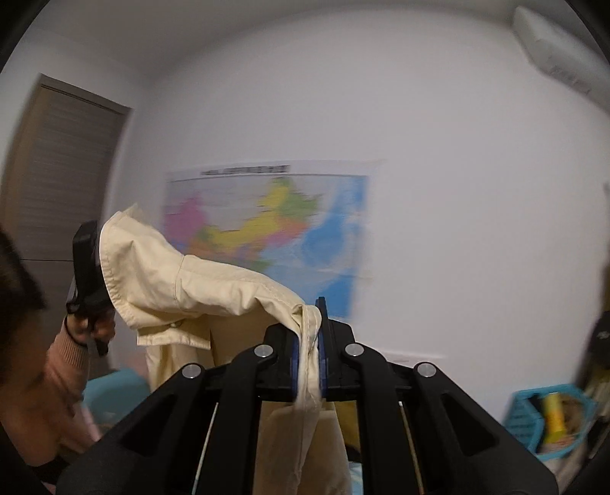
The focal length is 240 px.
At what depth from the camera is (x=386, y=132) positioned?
602 millimetres

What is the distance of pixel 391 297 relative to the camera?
1.895 ft

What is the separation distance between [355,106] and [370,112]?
0.055 m

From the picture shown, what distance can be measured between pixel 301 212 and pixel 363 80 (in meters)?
0.505

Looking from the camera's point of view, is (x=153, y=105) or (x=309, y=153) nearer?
(x=309, y=153)

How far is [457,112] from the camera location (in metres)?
0.520

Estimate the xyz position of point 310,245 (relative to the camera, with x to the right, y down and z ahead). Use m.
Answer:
(0.013, -0.002, 0.664)

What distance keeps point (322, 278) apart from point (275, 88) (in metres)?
0.729

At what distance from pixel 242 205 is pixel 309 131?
12.97 inches

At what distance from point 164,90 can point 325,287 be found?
1615mm

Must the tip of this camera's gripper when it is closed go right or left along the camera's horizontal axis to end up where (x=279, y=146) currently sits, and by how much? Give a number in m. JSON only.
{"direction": "left", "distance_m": 0.088}

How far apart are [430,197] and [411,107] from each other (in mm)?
293

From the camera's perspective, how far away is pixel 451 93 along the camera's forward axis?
0.524 metres

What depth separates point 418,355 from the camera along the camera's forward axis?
21.01 inches

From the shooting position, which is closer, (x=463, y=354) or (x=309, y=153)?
(x=463, y=354)

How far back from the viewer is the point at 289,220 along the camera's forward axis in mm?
693

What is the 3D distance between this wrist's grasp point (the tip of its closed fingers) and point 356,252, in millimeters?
505

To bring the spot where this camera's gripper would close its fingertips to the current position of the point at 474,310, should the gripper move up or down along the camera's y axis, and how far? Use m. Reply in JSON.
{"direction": "down", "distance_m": 0.135}

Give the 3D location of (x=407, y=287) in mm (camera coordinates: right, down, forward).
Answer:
(264, 107, 564)

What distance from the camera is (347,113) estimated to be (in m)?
0.648

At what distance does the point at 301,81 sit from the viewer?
716 millimetres

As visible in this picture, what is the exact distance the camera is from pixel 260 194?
2.424 feet

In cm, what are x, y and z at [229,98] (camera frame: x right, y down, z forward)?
(-33.5, -64.7, 84.2)

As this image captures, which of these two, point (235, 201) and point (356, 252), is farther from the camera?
point (235, 201)

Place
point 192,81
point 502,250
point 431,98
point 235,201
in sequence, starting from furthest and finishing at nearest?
1. point 192,81
2. point 235,201
3. point 431,98
4. point 502,250

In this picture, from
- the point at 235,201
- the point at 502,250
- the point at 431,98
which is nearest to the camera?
the point at 502,250

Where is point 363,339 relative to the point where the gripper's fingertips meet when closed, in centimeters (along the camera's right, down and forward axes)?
(15.8, 21.7, 46.6)
